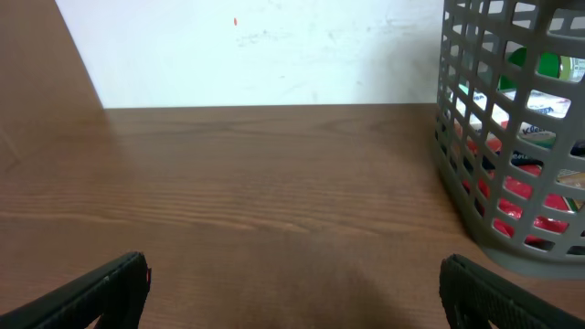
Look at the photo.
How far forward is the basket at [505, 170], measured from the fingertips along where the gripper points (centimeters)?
13.3 cm

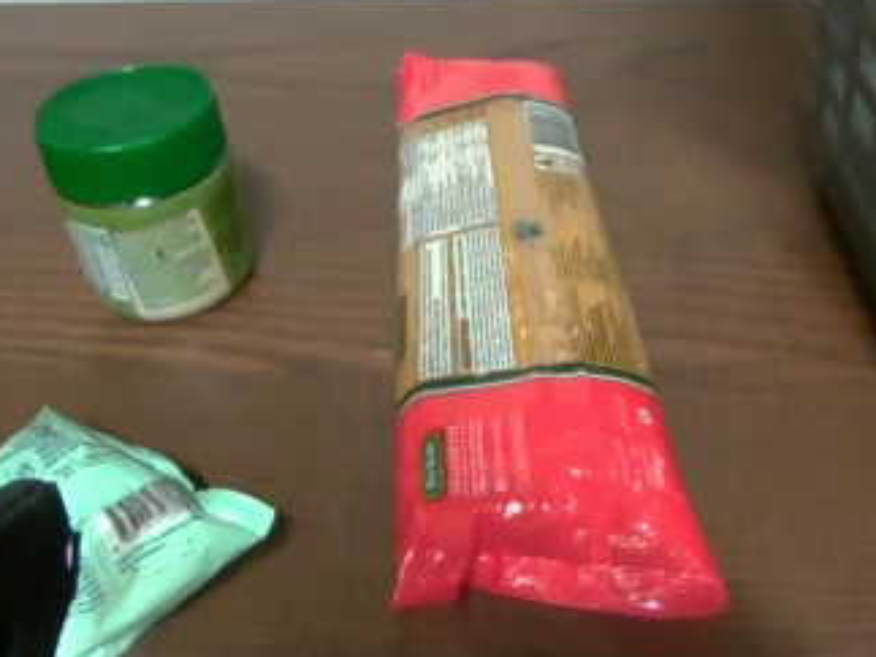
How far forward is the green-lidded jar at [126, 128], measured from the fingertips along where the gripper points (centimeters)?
22.7 cm

